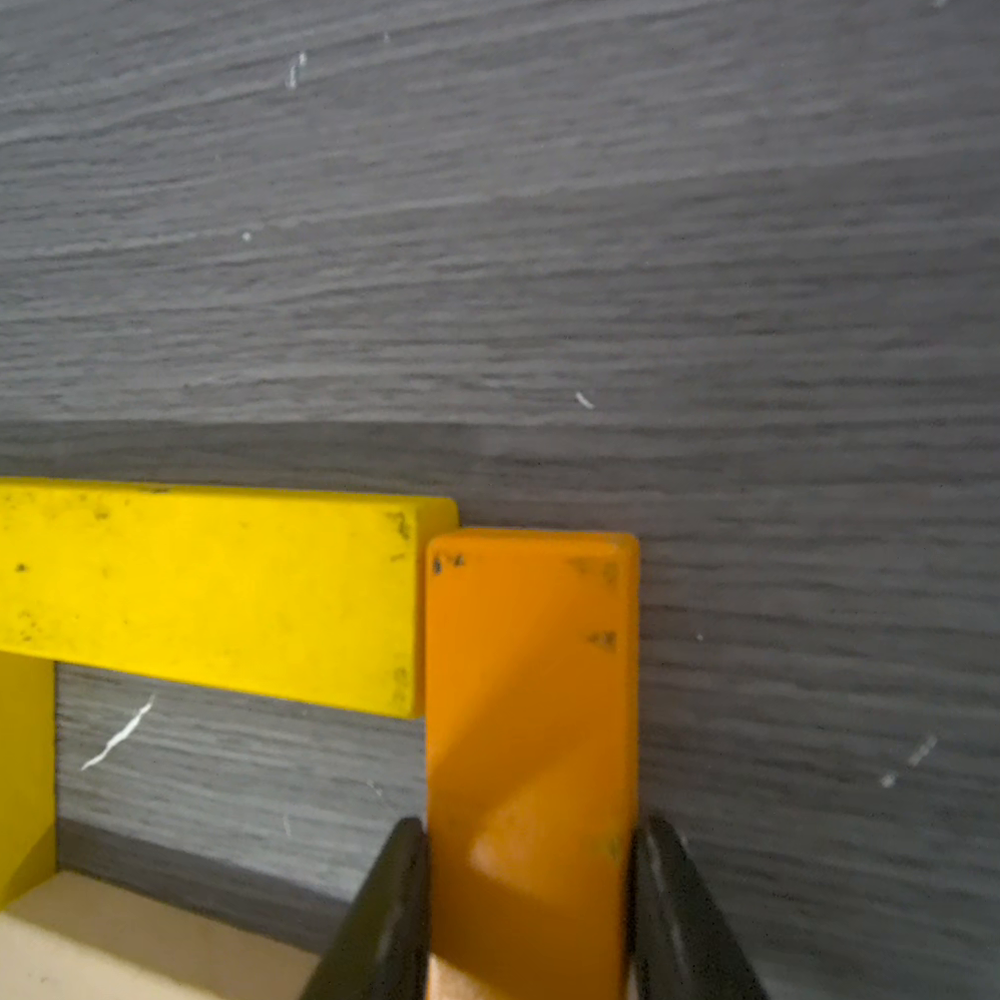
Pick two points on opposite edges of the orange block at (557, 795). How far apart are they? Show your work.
Actual span ≈ 2.7 cm
Edges: (428, 795), (636, 795)
Apparent span = 636 - 428 = 208 px
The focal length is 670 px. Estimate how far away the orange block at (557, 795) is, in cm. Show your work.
Depth = focal length * actual span / apparent span = 670 * 2.7 / 208 = 8.7 cm
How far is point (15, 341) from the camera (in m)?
0.141
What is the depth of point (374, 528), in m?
0.096
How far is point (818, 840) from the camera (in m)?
0.092
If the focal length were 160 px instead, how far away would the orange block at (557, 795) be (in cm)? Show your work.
Depth = focal length * actual span / apparent span = 160 * 2.7 / 208 = 2.1 cm
